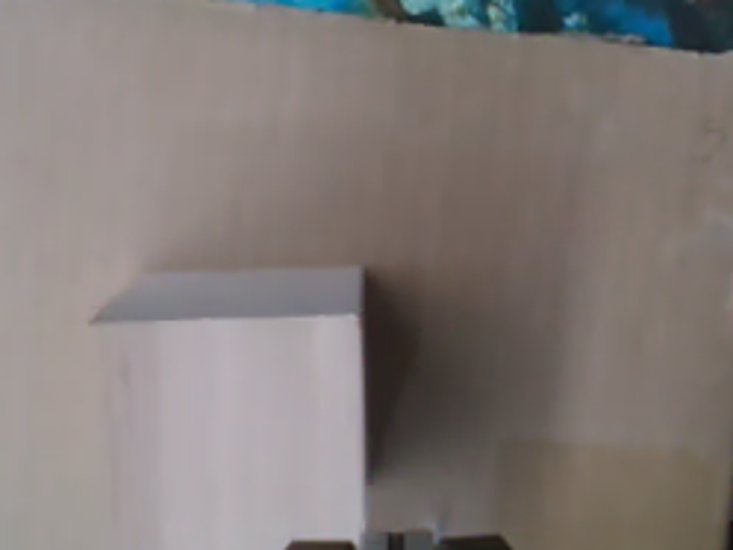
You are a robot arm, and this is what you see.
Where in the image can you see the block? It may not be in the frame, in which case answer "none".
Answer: (x=234, y=422)
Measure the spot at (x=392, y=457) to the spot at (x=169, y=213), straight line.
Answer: Going straight from the spot at (x=392, y=457) to the spot at (x=169, y=213) covers 3.5 inches.
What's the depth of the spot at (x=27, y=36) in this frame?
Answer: The spot at (x=27, y=36) has a depth from the camera of 13.3 inches.
